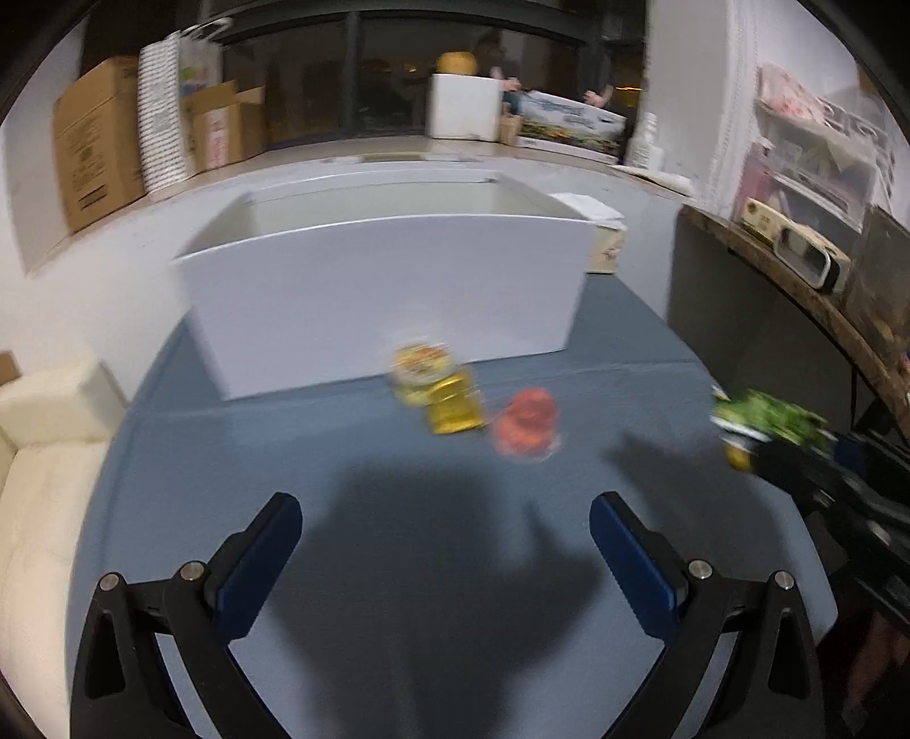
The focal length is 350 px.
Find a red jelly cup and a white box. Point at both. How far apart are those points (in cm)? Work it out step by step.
Red jelly cup: at (525, 424), depth ≈ 20.3 cm
White box: at (387, 296), depth ≈ 21.3 cm
Gap across the image ≈ 11.6 cm
Depth gap = 21.3 - 20.3 = 1.0 cm
Total distance = √(gap across the image² + depth gap²) = √(11.6² + 1.0²) = 11.6 cm
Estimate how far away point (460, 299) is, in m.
0.23
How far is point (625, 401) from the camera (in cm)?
25.4
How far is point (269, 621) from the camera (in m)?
0.13
